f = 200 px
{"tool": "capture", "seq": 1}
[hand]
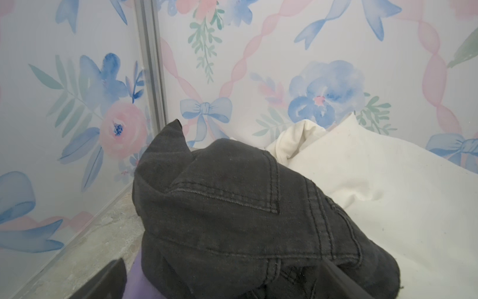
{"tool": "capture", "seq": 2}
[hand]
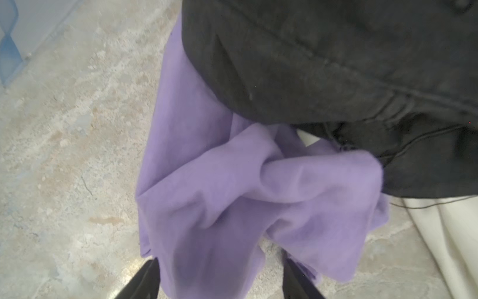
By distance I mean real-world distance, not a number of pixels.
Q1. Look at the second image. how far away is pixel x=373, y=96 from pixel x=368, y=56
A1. 0.6 inches

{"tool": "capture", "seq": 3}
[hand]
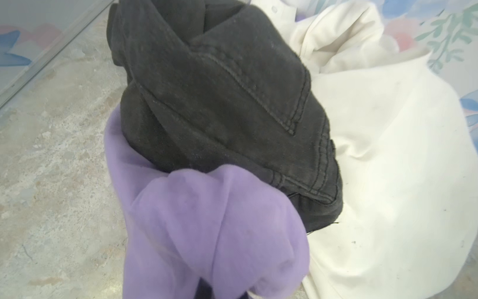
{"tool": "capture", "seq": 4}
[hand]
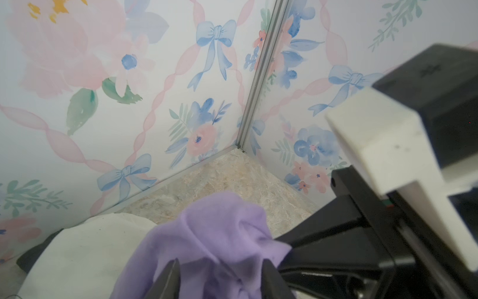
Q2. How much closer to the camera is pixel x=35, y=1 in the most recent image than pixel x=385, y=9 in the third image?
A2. 4.2 inches

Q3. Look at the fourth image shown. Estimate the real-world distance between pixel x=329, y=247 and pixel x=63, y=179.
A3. 18.9 inches

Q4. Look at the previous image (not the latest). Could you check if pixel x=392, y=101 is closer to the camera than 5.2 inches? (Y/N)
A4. N

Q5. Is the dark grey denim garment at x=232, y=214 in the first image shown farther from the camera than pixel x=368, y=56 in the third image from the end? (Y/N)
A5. Y

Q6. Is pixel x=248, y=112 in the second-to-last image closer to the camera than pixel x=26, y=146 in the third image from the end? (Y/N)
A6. Y

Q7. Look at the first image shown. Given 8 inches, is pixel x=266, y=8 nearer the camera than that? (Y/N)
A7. N

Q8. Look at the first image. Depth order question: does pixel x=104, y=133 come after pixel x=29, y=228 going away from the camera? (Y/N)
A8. Y

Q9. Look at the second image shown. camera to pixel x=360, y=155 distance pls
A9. 4.2 inches

